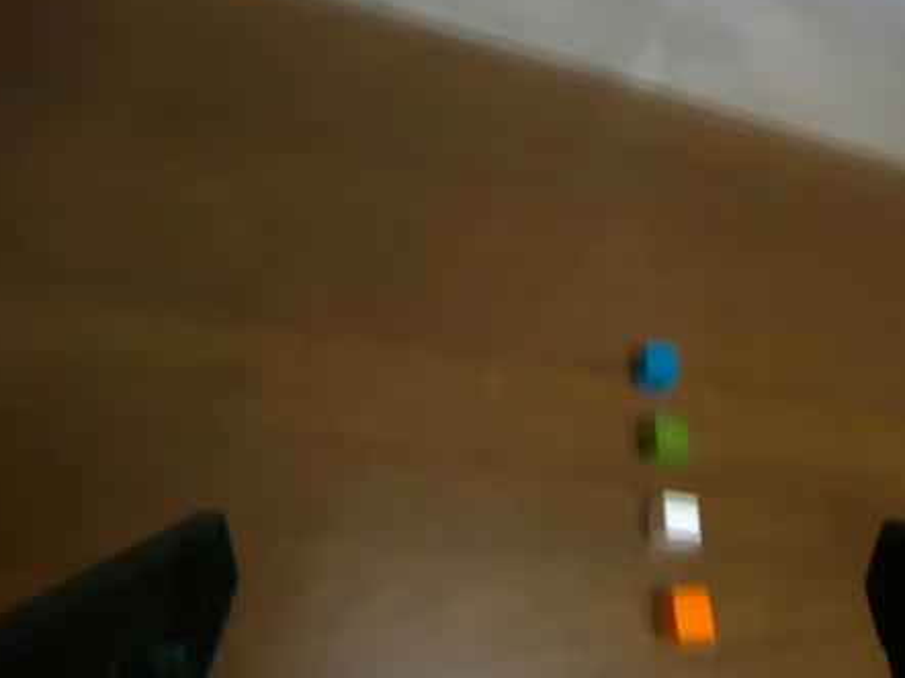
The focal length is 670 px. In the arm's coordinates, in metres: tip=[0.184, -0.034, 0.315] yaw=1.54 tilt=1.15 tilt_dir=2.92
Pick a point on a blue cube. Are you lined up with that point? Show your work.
Blue cube: at (654, 365)
Going straight down, the gripper lands: below the picture
Gap right in the picture ≈ 0.189 m
Gap up in the picture ≈ 0.255 m
Picture right, in the arm's axes = (cos(yaw), sin(yaw)) = (cos(1.54), sin(1.54)) = (0.031, 1.000)
Picture up, in the arm's axes = (-sin(yaw), cos(yaw)) = (-1.000, 0.031)
Move = gap right × picture right + gap up × picture up = 0.189 × (0.031, 1.000) + 0.255 × (-1.000, 0.031) = (-0.249, 0.197) m
Goal = tip + move = (0.184, -0.034) + (-0.249, 0.197) = (-0.065, 0.163) m
Distance to move = √((-0.249)² + 0.197²) = 0.318 m
Lined up (within 0.02 m)? 0.318 ≥ 0.02, so no
